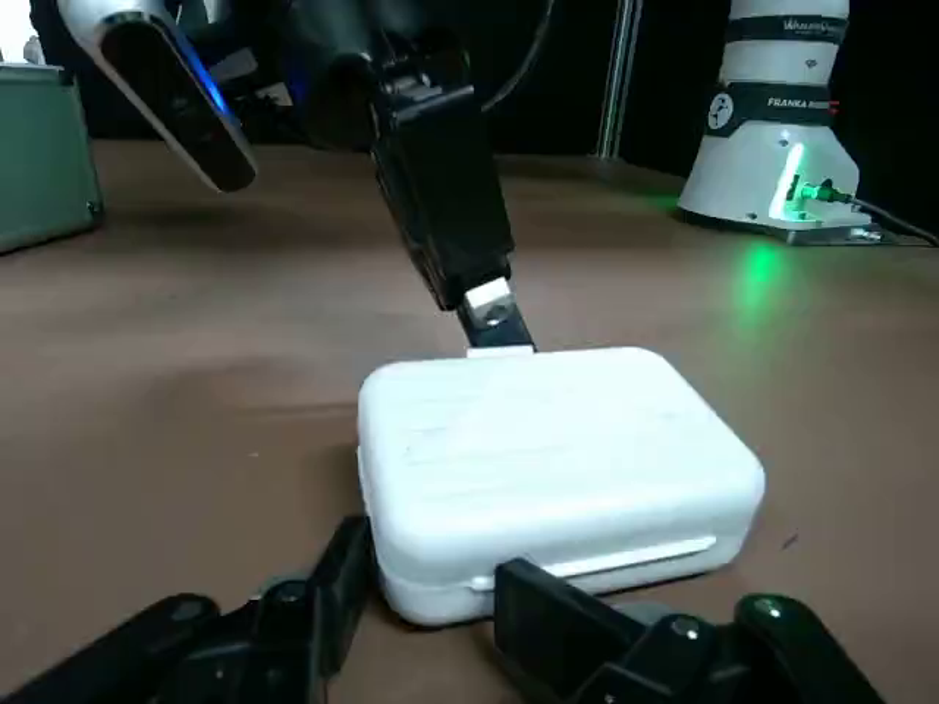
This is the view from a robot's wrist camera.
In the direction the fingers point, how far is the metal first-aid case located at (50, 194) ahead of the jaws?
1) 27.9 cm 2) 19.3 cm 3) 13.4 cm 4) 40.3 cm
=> 1)
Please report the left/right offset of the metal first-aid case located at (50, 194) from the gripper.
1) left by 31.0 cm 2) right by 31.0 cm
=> 1)
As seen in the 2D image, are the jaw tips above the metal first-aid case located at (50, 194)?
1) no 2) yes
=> 1)
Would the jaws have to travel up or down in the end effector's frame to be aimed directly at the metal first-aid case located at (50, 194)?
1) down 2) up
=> 2)
